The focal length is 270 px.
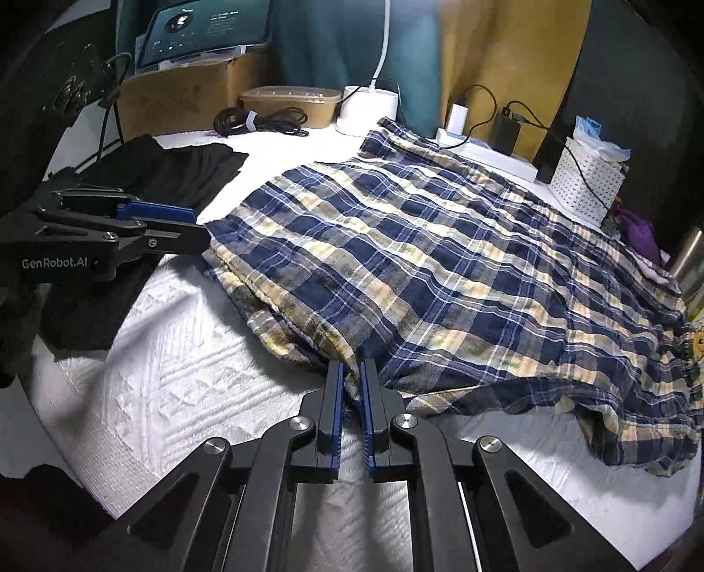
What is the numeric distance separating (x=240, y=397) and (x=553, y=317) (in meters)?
0.190

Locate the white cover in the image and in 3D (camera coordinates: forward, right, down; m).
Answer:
[175, 378], at (0.115, -0.090, 0.039)

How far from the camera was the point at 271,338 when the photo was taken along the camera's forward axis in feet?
0.418

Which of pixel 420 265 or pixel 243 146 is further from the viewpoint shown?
pixel 243 146

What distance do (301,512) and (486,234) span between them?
0.213 meters

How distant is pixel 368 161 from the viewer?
26.2 cm

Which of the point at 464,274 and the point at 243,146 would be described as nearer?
the point at 464,274

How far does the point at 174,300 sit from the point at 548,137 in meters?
0.571

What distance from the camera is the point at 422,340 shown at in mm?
132

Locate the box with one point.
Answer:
(175, 94)

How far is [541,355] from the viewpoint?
119 millimetres

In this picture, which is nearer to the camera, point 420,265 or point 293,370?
point 293,370

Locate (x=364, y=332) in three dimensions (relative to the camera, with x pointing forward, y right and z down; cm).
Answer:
(12.7, 0.7, 1.4)

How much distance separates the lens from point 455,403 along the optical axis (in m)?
0.112

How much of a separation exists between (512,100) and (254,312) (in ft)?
1.630

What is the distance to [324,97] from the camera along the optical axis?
1.045 ft

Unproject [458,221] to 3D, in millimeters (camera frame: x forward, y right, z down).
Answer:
(194, 86, -63)

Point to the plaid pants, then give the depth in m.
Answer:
(440, 273), 0.160 m

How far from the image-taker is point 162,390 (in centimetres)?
10.9

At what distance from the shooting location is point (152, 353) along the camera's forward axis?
0.394ft
